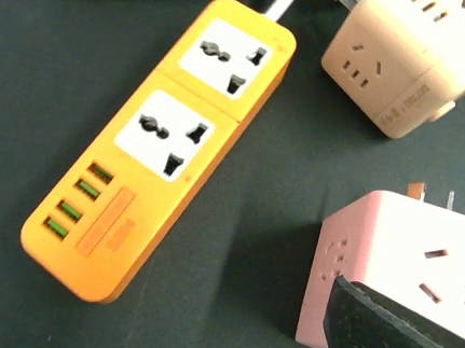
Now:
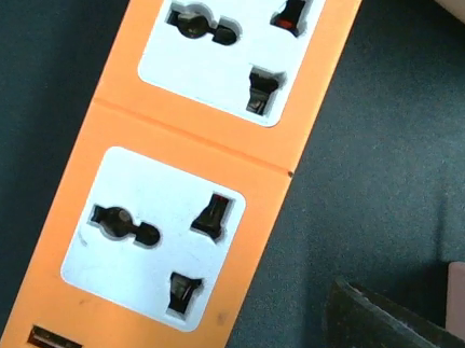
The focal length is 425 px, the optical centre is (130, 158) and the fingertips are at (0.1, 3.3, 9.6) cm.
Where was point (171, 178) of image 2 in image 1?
[181, 110]
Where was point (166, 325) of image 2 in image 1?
[159, 177]
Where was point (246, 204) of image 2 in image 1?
[213, 130]
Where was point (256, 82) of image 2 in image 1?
[233, 82]
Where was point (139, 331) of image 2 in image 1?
[145, 175]
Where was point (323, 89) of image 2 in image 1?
[262, 89]
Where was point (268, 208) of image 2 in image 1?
[223, 134]
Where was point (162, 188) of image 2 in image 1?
[176, 113]
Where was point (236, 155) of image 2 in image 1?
[215, 107]
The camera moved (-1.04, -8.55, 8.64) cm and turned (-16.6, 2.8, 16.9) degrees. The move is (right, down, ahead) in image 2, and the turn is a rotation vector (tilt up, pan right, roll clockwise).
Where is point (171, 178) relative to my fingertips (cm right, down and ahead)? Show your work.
Same point in image 1: (181, 110)
Lens distortion: small
Without the rotation = (181, 110) rotated by (16.6, -2.8, -16.9) degrees = (127, -32)
Disparity in y = -32 - 178 = -210 px
Pixels from centre = -32 - 158 = -190 px
Depth = (focal length * move down - pixels from centre * move ahead) / disparity = (425 * (-8.55) - (-190) * 8.64) / (-210) = (-3633.75 - (-1641.6)) / (-210) = -1992.15 / (-210) = 9.5 cm
Right of the camera = (x - centre x) * depth / focal length = (171 - 130) * 9.5 / 425 = 0.9 cm
Down from the camera = (y - centre y) * depth / focal length = (178 - 158) * 9.5 / 425 = 0.4 cm
From the fingertips = (right, down, depth) - fingertips = (0.9, 0.4, 9.5) - (0.1, 3.3, 9.6) = (0.8, -2.9, -0.1) cm
Would closing now pinch that exact spot? no
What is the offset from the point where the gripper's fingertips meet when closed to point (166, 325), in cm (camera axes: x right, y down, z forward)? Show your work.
Same point in image 1: (159, 177)
Lens distortion: small
Without the rotation = (159, 177) rotated by (16.6, -2.8, -16.9) degrees = (125, 47)
Disparity in y = 47 - 325 = -278 px
Pixels from centre = 47 - 158 = -111 px
Depth = (focal length * move down - pixels from centre * move ahead) / disparity = (425 * (-8.55) - (-111) * 8.64) / (-278) = (-3633.75 - (-959.04)) / (-278) = -2674.71 / (-278) = 9.6 cm
Right of the camera = (x - centre x) * depth / focal length = (166 - 130) * 9.6 / 425 = 0.8 cm
Down from the camera = (y - centre y) * depth / focal length = (325 - 158) * 9.6 / 425 = 3.8 cm
From the fingertips = (right, down, depth) - fingertips = (0.8, 3.8, 9.6) - (0.1, 3.3, 9.6) = (0.7, 0.5, 0.0) cm
Would closing now pinch that exact spot? yes
